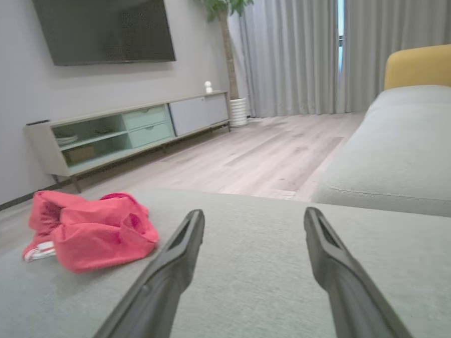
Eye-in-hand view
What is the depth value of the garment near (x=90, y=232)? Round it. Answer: 0.30 m.
